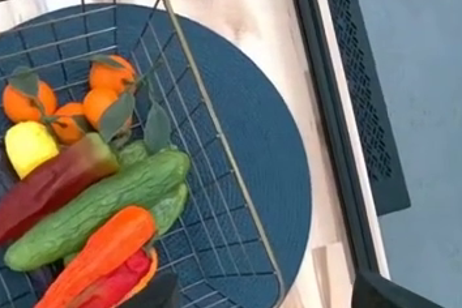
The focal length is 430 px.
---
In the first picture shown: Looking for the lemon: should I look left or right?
left
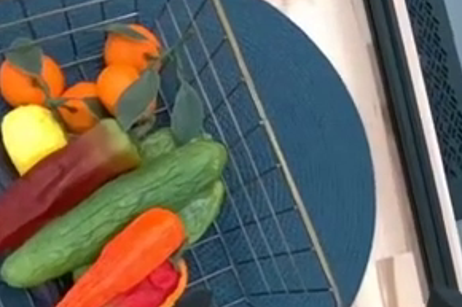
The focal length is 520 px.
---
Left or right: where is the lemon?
left
